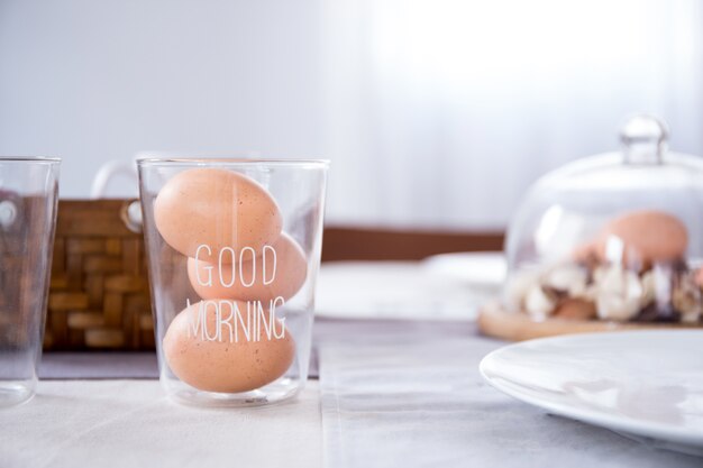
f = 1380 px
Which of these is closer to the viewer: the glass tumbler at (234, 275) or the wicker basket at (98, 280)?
the glass tumbler

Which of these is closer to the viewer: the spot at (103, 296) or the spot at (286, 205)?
the spot at (286, 205)

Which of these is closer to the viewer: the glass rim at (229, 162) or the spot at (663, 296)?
the glass rim at (229, 162)

